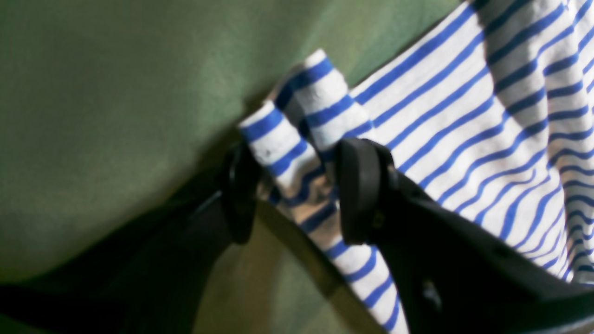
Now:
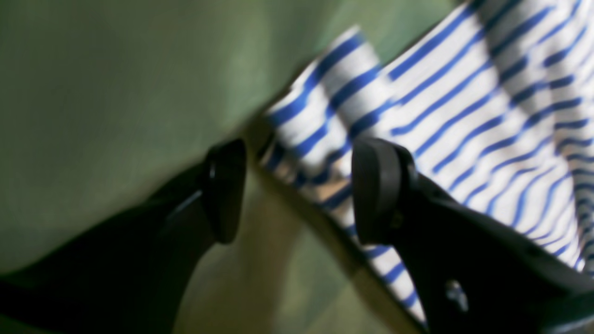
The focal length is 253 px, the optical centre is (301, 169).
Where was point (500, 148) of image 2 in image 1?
[492, 160]
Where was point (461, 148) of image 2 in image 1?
[452, 160]
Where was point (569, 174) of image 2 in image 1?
[561, 187]
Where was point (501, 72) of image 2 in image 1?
[497, 80]
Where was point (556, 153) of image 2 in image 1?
[549, 165]
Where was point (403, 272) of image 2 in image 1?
[386, 291]
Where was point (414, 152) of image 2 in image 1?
[400, 162]
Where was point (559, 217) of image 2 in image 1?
[549, 230]
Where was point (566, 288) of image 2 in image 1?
on the gripper
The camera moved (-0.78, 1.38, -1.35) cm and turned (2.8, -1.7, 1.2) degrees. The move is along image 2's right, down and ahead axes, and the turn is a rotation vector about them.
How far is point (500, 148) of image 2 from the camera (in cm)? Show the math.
In image 1: (492, 160)
Lens distortion: small
Corrected for the turn = (492, 160) rotated by (-2.8, 1.7, -1.2) degrees = (504, 168)
Shift in y = 168 - 148 = 20 px
Pixels from centre = 168 - 169 = -1 px
Depth = (focal length * move down - pixels from centre * move ahead) / shift = (253 * 1.38 - (-1) * (-1.35)) / 20 = (349.14 - 1.35) / 20 = 347.79 / 20 = 17.4 cm
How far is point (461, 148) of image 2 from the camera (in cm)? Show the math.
In image 1: (452, 160)
Lens distortion: small
Corrected for the turn = (452, 160) rotated by (-2.8, 1.7, -1.2) degrees = (462, 169)
Shift in y = 169 - 148 = 21 px
Pixels from centre = 169 - 169 = 0 px
Depth = (focal length * move down - pixels from centre * move ahead) / shift = (253 * 1.38 - 0 * (-1.35)) / 21 = (349.14 - 0) / 21 = 349.14 / 21 = 16.6 cm
